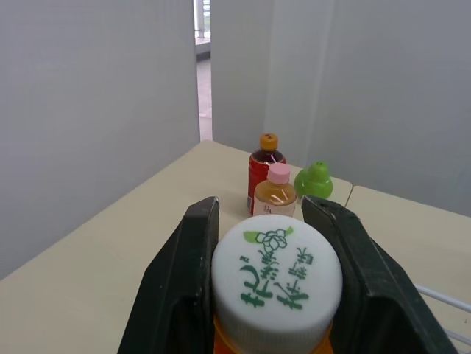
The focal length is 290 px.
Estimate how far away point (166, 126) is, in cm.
78.0
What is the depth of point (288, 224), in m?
0.075
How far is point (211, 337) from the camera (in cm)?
6.4
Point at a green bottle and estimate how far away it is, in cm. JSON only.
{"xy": [313, 181], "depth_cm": 51.9}
